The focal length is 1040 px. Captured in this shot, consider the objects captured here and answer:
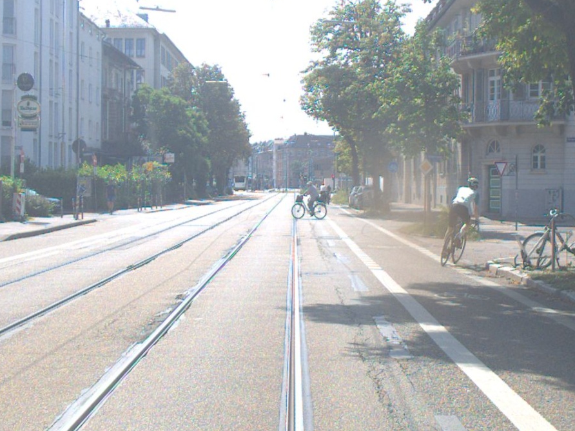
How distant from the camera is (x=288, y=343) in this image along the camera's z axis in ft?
33.5

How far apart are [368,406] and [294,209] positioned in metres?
42.0

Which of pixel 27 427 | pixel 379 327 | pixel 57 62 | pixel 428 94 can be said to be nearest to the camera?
pixel 27 427

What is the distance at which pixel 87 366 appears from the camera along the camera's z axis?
8788 mm

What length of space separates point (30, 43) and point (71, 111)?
521 inches

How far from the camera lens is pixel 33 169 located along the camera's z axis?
61681 mm

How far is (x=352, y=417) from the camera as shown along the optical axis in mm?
6855

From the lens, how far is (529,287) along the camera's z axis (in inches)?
652

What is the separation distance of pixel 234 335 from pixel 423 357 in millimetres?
2236

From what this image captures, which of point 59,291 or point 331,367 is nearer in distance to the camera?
point 331,367

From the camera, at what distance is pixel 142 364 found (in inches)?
350

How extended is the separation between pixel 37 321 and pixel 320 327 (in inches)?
125

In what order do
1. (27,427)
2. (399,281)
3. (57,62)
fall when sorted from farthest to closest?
(57,62) → (399,281) → (27,427)

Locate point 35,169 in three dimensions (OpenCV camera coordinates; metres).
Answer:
(-14.99, -2.64, 61.86)

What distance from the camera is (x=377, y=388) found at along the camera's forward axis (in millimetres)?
7867

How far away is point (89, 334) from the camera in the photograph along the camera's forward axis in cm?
1056

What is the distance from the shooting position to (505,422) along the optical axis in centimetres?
674

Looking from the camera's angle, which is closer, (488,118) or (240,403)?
(240,403)

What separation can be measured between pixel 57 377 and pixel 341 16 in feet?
178

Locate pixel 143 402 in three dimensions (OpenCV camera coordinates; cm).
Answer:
(-101, 124, 729)

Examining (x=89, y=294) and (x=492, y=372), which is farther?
(x=89, y=294)

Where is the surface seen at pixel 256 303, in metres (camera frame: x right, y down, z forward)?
(-0.40, 1.09, 13.58)

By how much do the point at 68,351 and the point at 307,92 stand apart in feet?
183
